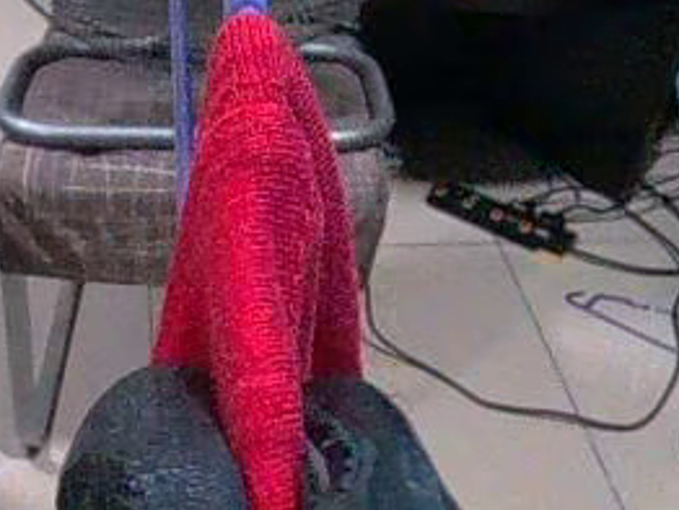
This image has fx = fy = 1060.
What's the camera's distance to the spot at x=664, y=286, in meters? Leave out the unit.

1.697

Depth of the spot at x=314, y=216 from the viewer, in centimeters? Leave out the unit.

8.2

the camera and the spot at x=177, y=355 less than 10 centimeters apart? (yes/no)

Yes

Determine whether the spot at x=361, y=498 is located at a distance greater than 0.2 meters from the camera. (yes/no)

No

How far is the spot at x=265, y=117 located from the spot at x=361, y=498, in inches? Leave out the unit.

1.2

